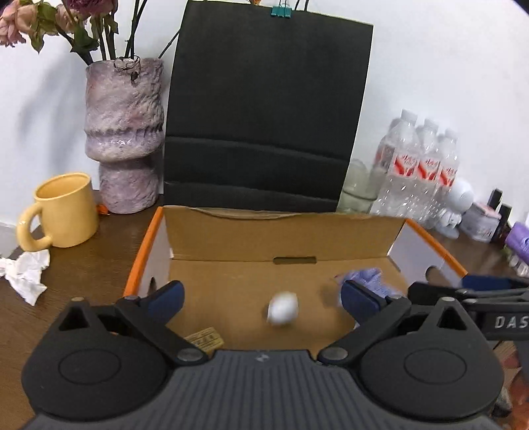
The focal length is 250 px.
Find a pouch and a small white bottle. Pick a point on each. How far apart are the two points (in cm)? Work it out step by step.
Pouch: at (367, 278), depth ≈ 21.7 cm
Small white bottle: at (283, 309), depth ≈ 21.6 cm
Difference in the image plane ≈ 8.5 cm
Depth difference = 21.7 - 21.6 = 0.1 cm
Total distance = √(difference in the image plane² + depth difference²) = √(8.5² + 0.1²) = 8.5 cm
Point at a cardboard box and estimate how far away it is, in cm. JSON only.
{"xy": [145, 251], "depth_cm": 18.1}
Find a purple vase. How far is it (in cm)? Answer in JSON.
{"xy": [123, 132], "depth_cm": 28.3}
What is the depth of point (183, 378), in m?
0.049
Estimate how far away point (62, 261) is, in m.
0.238
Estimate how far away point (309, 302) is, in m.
0.252
